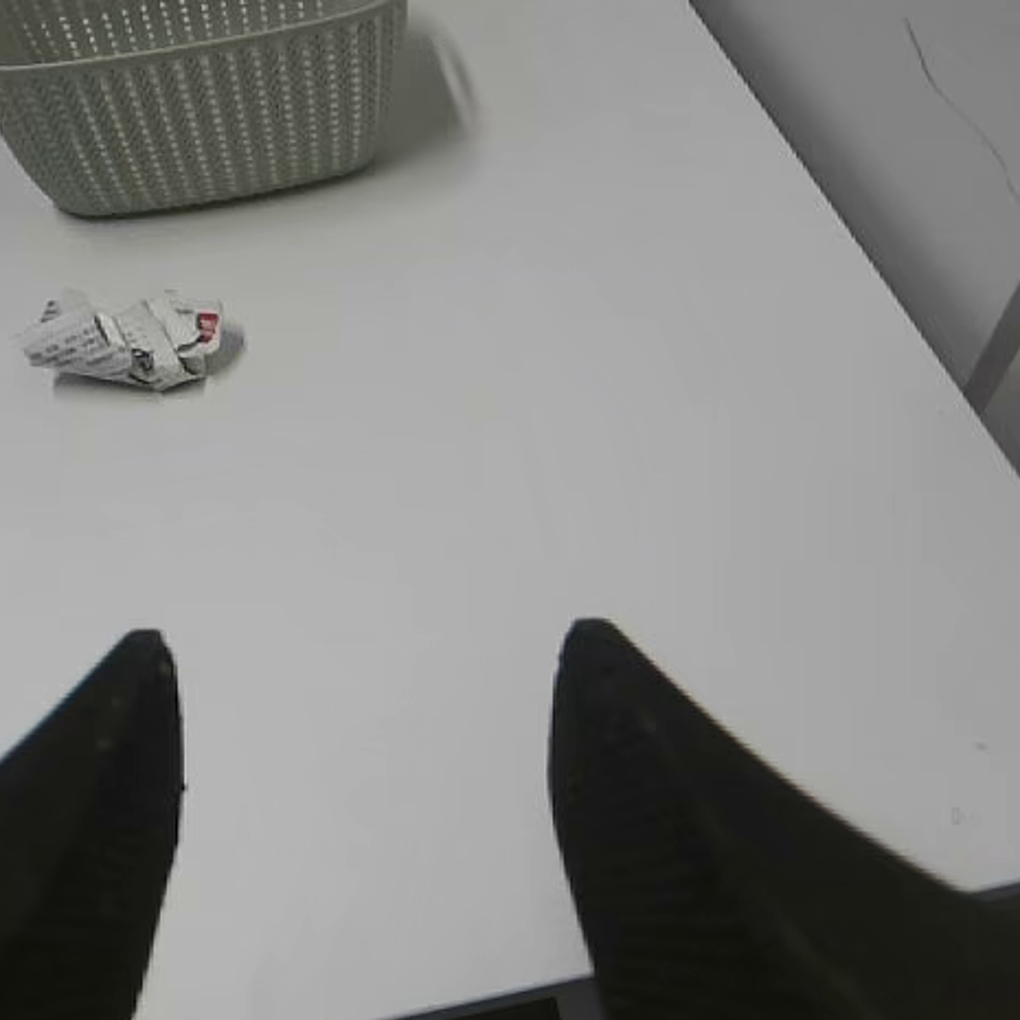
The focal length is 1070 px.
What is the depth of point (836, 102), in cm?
49.0
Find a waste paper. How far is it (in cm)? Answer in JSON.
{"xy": [128, 341], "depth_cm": 43.5}
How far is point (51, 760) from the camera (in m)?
0.089
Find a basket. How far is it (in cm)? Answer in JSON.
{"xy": [176, 99], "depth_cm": 45.5}
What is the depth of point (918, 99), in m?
0.436
